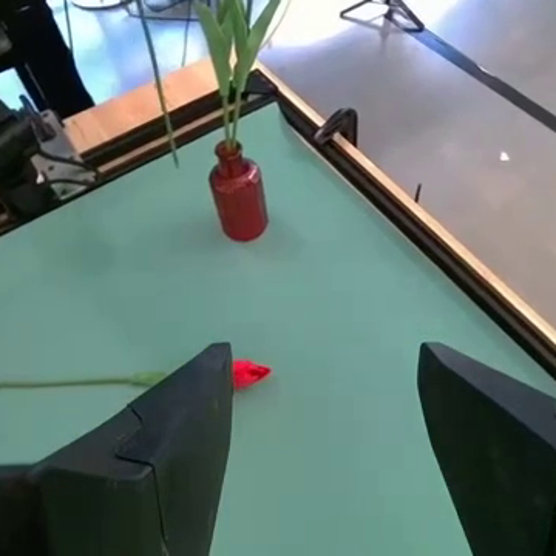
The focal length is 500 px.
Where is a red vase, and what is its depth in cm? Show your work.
Location: (237, 176)
Edge pixels: (213, 194), (262, 187)
Size in pixels = √((262 − 213)² + (194 − 187)²) = 49 px
Physical size ≈ 5.6 cm
Distance = focal length × physical size / size in pixels = 500 × 5.6 / 49 = 57.1 cm
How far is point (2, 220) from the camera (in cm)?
66.7
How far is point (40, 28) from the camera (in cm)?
84.1
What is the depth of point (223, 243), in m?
0.624
